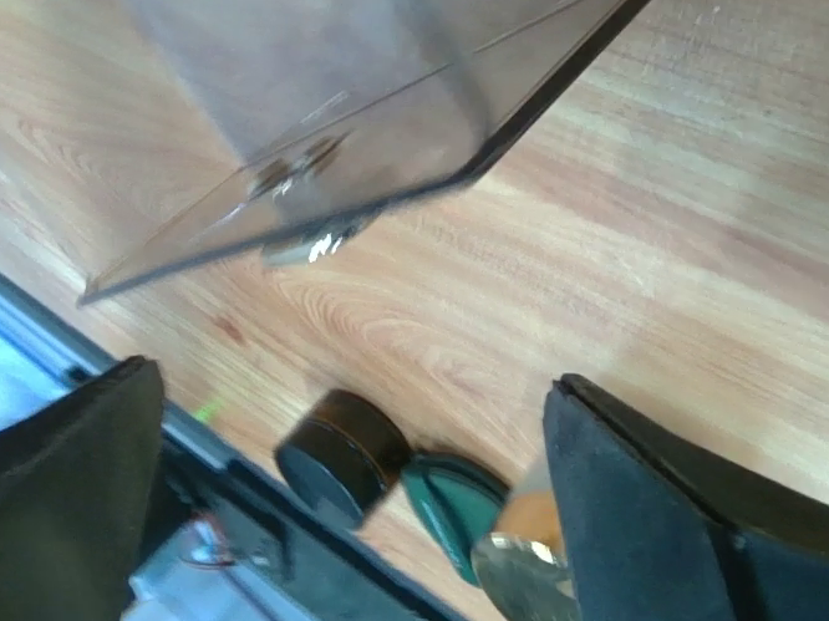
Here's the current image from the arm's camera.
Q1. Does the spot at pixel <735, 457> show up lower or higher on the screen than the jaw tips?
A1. Lower

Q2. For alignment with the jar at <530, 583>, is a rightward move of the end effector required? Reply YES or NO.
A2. YES

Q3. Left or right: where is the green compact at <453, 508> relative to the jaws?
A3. Right

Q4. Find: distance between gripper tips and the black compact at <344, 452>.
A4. ~0.148 m

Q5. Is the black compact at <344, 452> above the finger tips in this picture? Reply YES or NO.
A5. NO

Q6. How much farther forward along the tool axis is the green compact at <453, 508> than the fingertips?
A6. ~0.038 m

